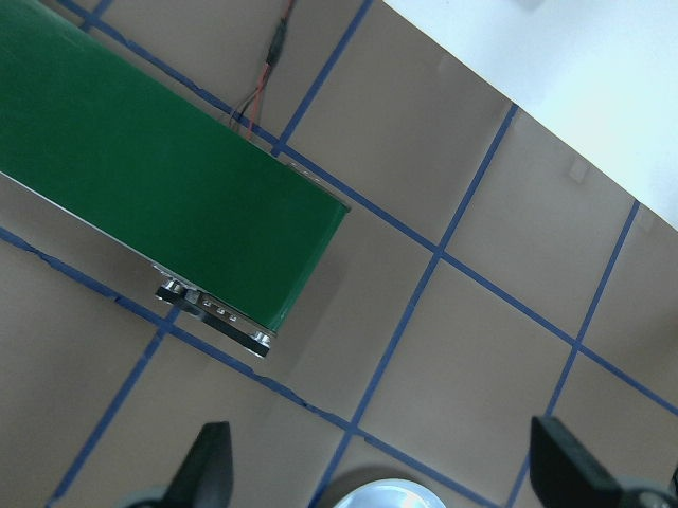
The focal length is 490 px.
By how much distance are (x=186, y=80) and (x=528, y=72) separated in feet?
1.346

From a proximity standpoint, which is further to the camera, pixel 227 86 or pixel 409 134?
pixel 409 134

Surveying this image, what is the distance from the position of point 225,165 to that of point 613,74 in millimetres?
442

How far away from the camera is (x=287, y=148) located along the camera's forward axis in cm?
57.6

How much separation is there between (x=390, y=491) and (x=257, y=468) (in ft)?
0.518

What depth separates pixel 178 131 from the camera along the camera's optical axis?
474 mm

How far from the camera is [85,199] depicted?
445 millimetres

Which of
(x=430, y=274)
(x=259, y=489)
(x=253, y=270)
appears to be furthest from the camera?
(x=430, y=274)

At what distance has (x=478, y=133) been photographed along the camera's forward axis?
650mm

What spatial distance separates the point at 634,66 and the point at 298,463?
0.573m

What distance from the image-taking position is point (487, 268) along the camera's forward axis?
0.639 meters

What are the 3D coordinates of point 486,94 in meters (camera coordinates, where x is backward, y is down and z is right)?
(-0.658, -0.213, 0.193)

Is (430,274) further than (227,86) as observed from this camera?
Yes

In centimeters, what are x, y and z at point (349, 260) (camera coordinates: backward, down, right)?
(-58.6, 0.9, 0.7)

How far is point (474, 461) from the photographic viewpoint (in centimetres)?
61.3

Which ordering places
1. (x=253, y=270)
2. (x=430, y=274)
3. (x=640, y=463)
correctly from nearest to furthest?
(x=253, y=270) → (x=430, y=274) → (x=640, y=463)

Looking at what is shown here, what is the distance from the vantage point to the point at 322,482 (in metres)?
0.558

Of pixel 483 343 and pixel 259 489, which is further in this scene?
pixel 483 343

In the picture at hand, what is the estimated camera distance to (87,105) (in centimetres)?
45.3

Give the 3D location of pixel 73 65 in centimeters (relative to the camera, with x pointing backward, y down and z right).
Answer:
(-45.2, -17.4, -25.0)

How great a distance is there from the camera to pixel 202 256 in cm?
47.0

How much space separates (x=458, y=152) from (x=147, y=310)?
42.3cm

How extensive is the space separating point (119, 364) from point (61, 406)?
6.6 cm
